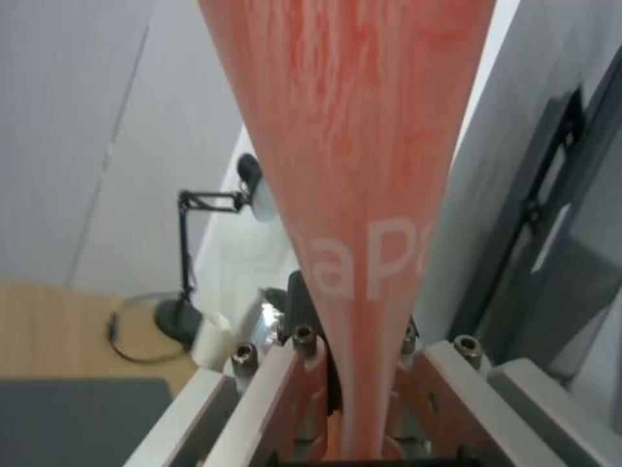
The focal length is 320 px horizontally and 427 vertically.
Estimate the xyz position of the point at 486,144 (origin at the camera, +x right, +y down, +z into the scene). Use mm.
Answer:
(382, -143, 681)

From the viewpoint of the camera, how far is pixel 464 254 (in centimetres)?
75.8

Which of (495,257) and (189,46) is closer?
(495,257)

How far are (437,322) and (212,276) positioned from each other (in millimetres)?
840

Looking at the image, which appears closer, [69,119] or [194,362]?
[194,362]

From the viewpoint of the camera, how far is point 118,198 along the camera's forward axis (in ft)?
3.90

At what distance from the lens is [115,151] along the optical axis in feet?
3.76

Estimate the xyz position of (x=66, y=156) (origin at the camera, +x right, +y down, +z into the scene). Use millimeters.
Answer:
(-855, -199, 1087)

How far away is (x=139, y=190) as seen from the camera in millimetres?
1212

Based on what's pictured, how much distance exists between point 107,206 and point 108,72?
362 mm

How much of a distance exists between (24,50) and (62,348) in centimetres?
80.0

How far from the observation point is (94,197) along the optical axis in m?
1.15

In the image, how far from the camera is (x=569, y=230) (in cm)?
46.6

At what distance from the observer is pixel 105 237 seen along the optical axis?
1201 mm

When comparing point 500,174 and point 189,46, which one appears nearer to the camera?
point 500,174

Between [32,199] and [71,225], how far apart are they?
127mm

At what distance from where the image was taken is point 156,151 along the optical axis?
1.20m

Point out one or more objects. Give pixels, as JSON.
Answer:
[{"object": "red cup", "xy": [363, 162]}]
